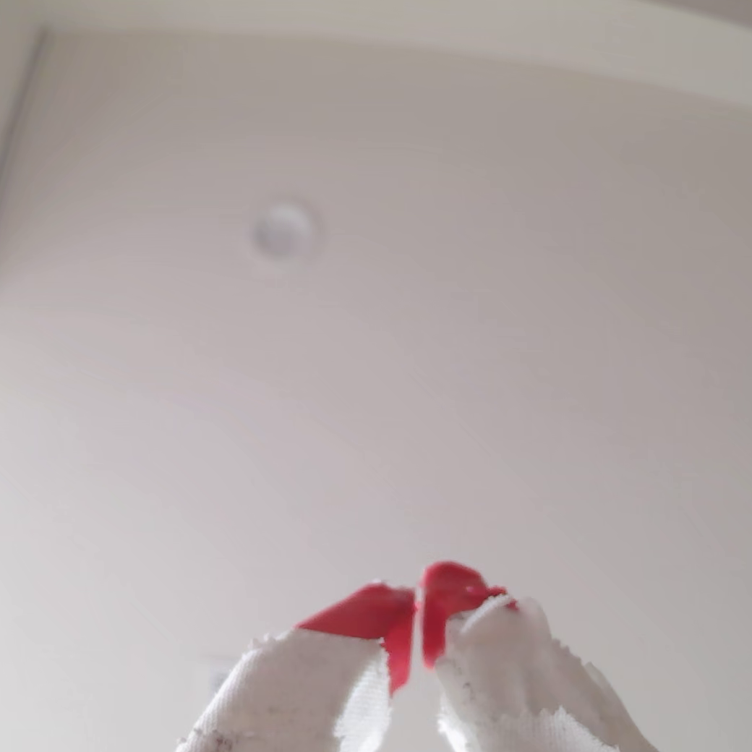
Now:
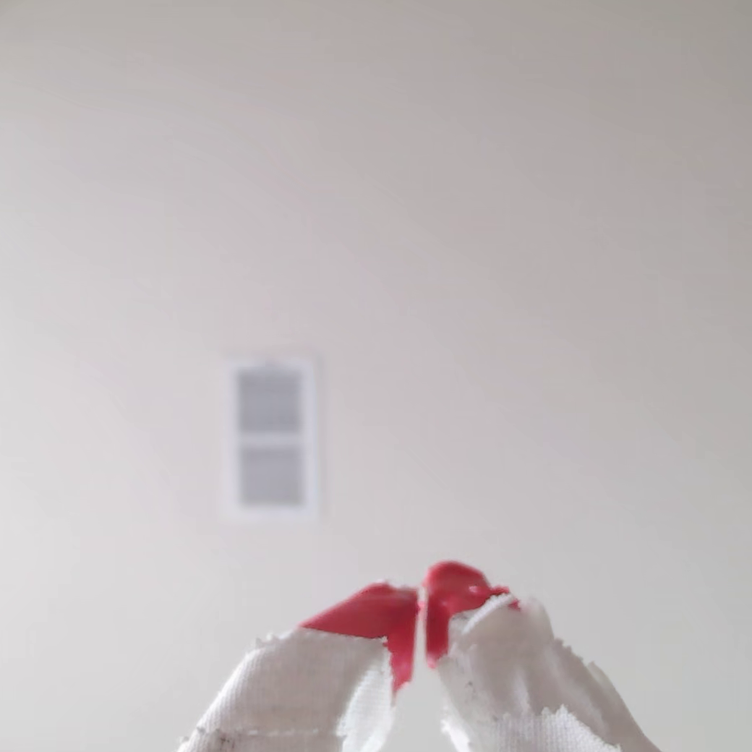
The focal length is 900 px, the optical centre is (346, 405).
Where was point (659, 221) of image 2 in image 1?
[634, 542]
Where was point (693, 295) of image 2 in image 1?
[663, 610]
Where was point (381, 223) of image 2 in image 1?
[368, 542]
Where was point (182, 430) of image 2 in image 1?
[165, 718]
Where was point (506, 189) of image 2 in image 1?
[489, 513]
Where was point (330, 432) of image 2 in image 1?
hidden
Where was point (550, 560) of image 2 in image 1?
out of view
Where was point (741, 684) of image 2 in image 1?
out of view
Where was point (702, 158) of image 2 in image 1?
[679, 478]
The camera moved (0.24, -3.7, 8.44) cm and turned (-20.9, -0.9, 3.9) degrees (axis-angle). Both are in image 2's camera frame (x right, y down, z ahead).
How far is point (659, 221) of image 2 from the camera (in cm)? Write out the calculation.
In image 1: (634, 542)
Lens distortion: too large to triangulate
Depth by eye ≈ 164.8 cm
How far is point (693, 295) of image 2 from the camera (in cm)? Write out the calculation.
In image 1: (663, 610)
Lens distortion: too large to triangulate
Depth by eye ≈ 166.1 cm
